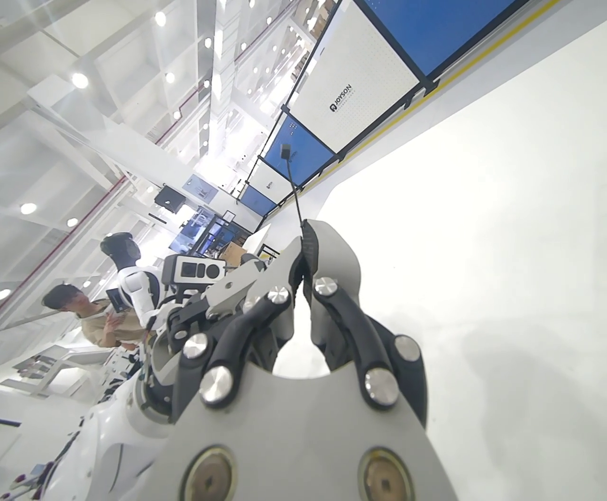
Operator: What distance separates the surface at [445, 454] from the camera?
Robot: about 15.6 centimeters
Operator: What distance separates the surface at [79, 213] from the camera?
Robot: about 405.2 centimeters
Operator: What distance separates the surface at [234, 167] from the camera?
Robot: about 567.4 centimeters
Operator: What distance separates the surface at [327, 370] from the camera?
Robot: about 28.9 centimeters
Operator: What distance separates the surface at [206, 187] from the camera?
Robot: about 432.0 centimeters
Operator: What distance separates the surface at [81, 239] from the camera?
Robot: about 405.1 centimeters
